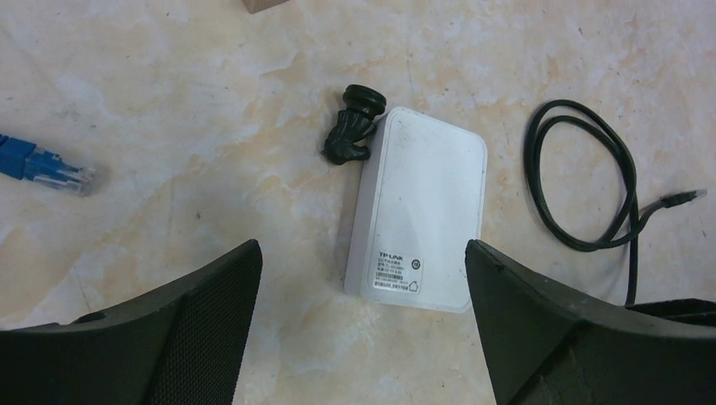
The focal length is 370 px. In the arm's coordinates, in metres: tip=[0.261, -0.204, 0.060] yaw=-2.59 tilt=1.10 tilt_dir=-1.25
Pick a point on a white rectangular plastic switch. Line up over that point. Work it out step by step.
White rectangular plastic switch: pixel (421, 194)
Going straight down, the gripper lands at: (326, 254)
Offset right in the image ≈ 0.044 m
Offset up in the image ≈ 0.032 m
Image right, in the arm's axes = (cos(yaw), sin(yaw)) = (cos(-2.59), sin(-2.59)) = (-0.852, -0.524)
Image up, in the arm's axes = (-sin(yaw), cos(yaw)) = (0.524, -0.852)
Move = offset right × image right + offset up × image up = 0.044 × (-0.852, -0.524) + 0.032 × (0.524, -0.852) = (-0.021, -0.050) m
New position = tip + move = (0.261, -0.204) + (-0.021, -0.050) = (0.240, -0.254) m
Length of the move = √((-0.021)² + (-0.050)²) = 0.054 m
Already lined up (within 0.02 m)? 0.054 ≥ 0.02, so no
